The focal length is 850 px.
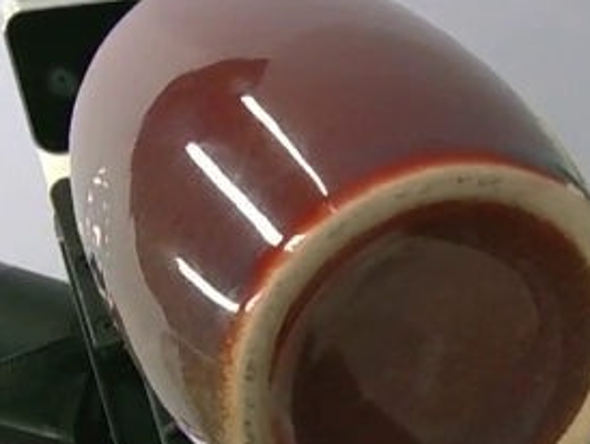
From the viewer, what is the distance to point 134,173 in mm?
94

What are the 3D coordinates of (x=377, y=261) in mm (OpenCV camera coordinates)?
(8, 4, 78)

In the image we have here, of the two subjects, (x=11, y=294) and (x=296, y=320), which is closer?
(x=296, y=320)

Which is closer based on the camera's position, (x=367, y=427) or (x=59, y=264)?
(x=367, y=427)

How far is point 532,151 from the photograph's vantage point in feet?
0.263

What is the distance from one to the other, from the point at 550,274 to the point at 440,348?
13mm

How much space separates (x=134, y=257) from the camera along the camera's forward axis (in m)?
0.091

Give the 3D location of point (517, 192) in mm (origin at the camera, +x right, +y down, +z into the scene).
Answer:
(20, -3, 76)

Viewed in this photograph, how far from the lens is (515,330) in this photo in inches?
3.35

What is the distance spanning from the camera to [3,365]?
0.962 feet

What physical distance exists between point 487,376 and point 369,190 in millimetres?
26

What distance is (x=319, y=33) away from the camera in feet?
0.305

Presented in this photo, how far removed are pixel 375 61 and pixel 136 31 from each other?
0.040 meters

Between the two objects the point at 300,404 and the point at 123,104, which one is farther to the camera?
the point at 123,104

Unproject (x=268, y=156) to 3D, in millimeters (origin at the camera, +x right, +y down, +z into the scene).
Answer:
(-2, -6, 80)

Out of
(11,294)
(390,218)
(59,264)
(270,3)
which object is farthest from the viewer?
(59,264)

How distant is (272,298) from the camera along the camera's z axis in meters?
0.074

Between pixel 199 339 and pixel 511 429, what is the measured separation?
3.4 cm

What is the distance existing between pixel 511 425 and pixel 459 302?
0.015 m

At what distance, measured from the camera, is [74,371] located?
0.296 metres

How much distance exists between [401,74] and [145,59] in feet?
0.116

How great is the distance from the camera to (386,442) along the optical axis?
3.35 inches

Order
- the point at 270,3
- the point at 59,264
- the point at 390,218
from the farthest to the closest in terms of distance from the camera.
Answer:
the point at 59,264
the point at 270,3
the point at 390,218
